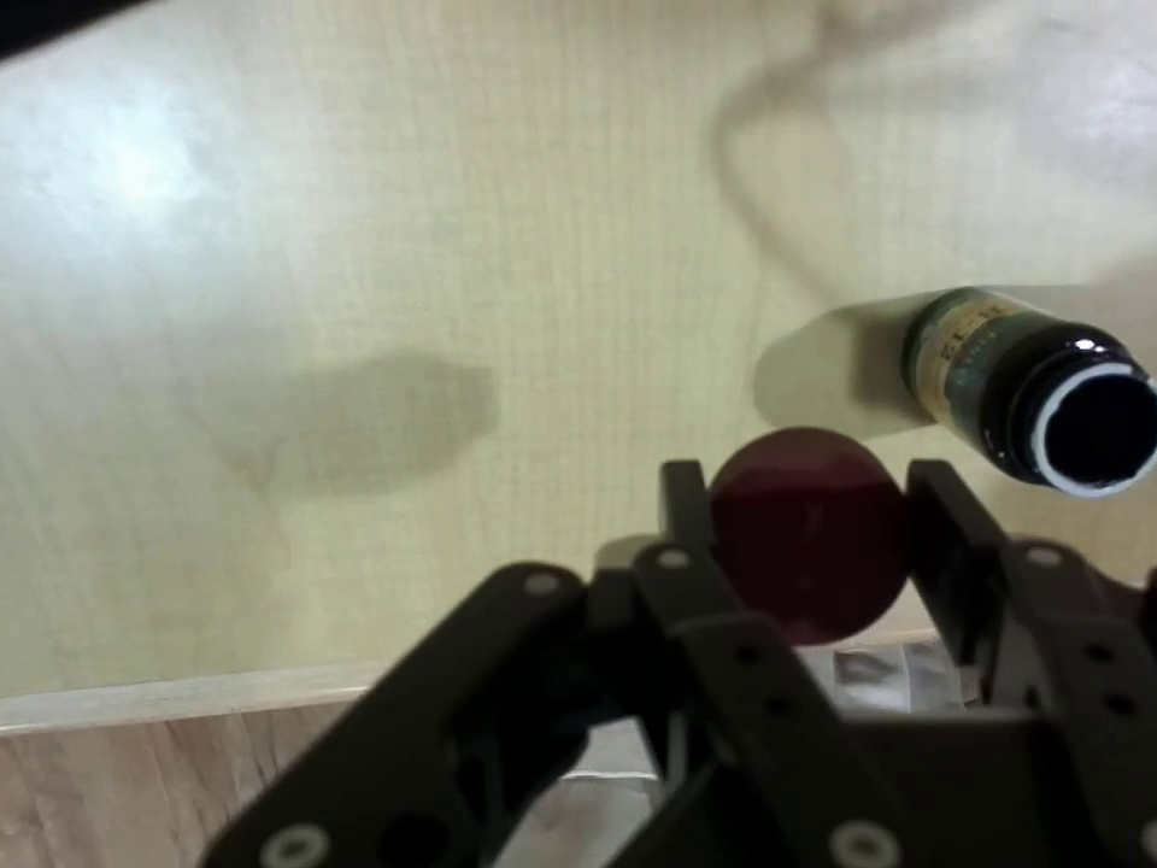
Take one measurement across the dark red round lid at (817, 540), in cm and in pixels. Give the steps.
Actual span ≈ 4.1 cm
Endpoints: (752, 442), (873, 624)
Apparent span = sqrt((873 - 752)^2 + (624 - 442)^2) = 219 px
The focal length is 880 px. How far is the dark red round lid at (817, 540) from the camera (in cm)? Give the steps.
Distance from the camera = focal length * actual span / apparent span = 880 * 4.1 / 219 = 16.5 cm
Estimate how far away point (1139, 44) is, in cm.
27.9
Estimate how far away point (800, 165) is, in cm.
28.3
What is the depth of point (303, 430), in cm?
29.9
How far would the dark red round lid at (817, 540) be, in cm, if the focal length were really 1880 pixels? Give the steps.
Distance from the camera = focal length * actual span / apparent span = 1880 * 4.1 / 219 = 35.2 cm
